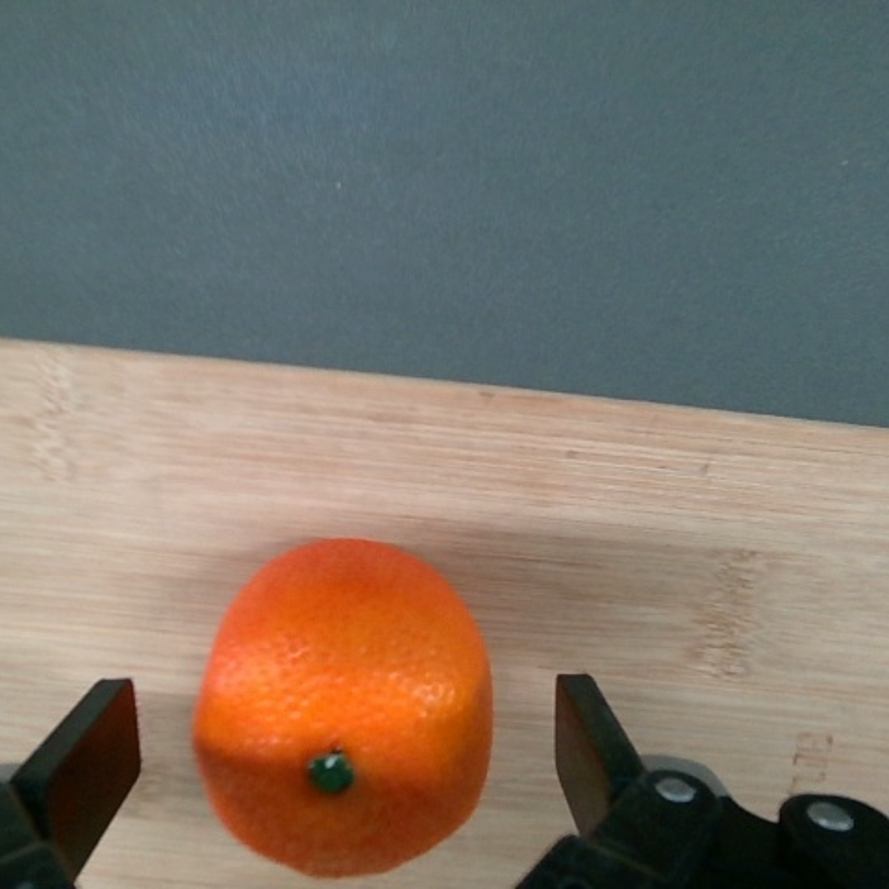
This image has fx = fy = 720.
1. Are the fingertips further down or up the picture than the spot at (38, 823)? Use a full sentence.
The fingertips are further up in the picture.
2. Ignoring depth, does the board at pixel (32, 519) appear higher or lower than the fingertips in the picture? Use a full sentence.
The board at pixel (32, 519) is higher in the picture.
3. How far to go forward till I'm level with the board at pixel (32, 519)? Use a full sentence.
The forward distance from the fingertips along the approach axis to the board at pixel (32, 519) is 0.03 m.
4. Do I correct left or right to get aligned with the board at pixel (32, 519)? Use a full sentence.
For alignment with the board at pixel (32, 519), the direction of travel is left.
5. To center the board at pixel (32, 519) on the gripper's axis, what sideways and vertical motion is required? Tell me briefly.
Move the gripper 0.09 m left and 0.04 m up.
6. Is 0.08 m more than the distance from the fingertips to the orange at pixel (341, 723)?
yes
